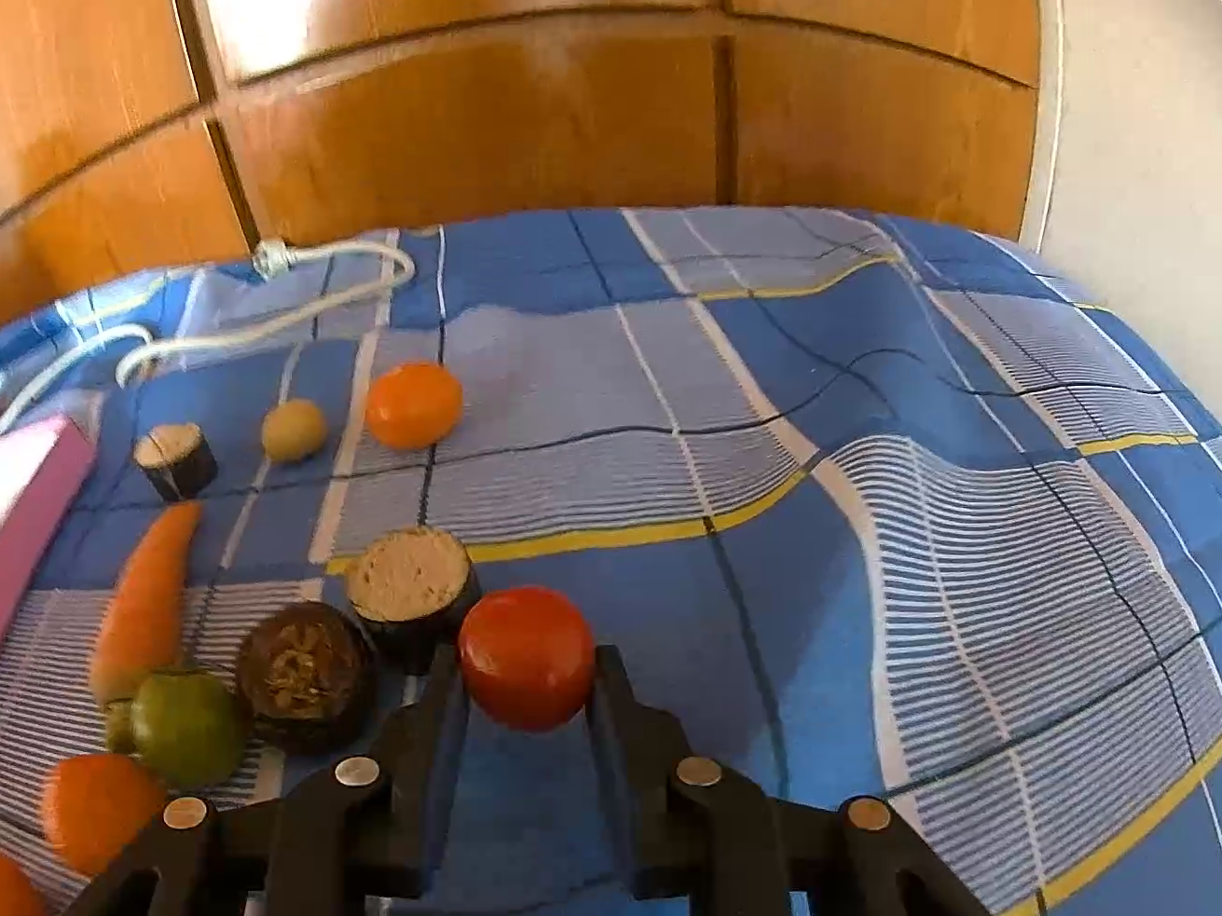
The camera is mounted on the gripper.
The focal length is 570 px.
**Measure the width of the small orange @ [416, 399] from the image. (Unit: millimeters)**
37 millimeters

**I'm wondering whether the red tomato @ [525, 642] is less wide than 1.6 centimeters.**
No

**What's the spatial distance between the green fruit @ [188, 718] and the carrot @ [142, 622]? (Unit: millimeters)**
50 millimeters

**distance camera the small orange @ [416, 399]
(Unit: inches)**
8.3 inches

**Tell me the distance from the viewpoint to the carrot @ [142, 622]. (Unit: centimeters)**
14.9 centimeters

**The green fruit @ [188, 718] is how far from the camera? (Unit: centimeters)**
11.9 centimeters

